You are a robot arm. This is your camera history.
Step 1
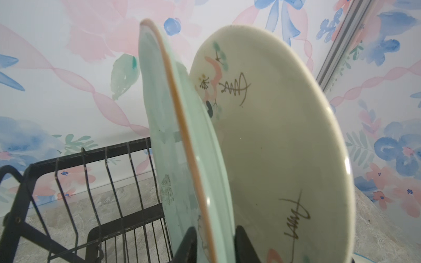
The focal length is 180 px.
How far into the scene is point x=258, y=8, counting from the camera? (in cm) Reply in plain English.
Measured from the camera, point x=258, y=8 is 37 cm away.
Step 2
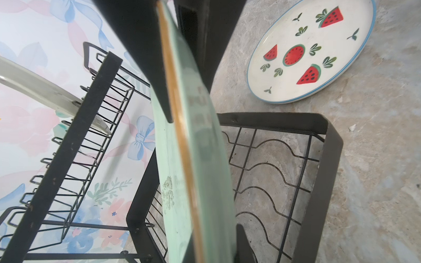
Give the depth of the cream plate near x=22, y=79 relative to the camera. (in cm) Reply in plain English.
The cream plate near x=22, y=79 lies at roughly 19 cm from the camera.
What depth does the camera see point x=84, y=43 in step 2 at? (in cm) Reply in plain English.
The depth of point x=84, y=43 in step 2 is 50 cm.
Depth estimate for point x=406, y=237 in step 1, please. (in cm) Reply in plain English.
The z-distance from the camera to point x=406, y=237 in step 1 is 40 cm.
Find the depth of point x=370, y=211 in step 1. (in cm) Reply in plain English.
The estimated depth of point x=370, y=211 in step 1 from the camera is 45 cm.
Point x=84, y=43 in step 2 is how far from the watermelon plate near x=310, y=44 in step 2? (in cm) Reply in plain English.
Straight-line distance, the watermelon plate near x=310, y=44 in step 2 to point x=84, y=43 in step 2: 56 cm.
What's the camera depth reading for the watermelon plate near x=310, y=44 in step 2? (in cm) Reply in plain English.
The photo places the watermelon plate near x=310, y=44 in step 2 at a depth of 29 cm.
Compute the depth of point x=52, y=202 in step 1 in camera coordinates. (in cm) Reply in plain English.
Point x=52, y=202 in step 1 appears at a camera distance of 42 cm.
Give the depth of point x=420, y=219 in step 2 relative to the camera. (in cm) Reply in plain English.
In camera coordinates, point x=420, y=219 in step 2 has a depth of 15 cm.
